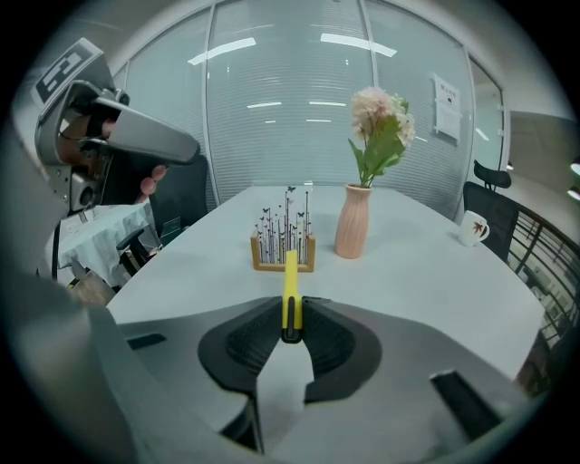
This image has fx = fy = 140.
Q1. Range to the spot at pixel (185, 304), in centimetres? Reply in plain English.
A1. The spot at pixel (185, 304) has a depth from the camera of 16.2 cm.

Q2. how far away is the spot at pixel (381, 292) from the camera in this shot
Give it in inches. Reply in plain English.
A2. The depth of the spot at pixel (381, 292) is 6.9 in.

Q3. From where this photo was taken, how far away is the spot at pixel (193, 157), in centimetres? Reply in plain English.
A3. In this image, the depth of the spot at pixel (193, 157) is roughly 10.1 cm.

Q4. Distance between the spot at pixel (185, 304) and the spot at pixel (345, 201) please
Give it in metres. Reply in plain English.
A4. Measured point to point, the spot at pixel (185, 304) and the spot at pixel (345, 201) are 0.307 m apart.

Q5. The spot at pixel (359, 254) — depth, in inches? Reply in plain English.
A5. The spot at pixel (359, 254) appears at a camera distance of 9.6 in.

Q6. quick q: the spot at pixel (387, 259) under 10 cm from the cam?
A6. No.

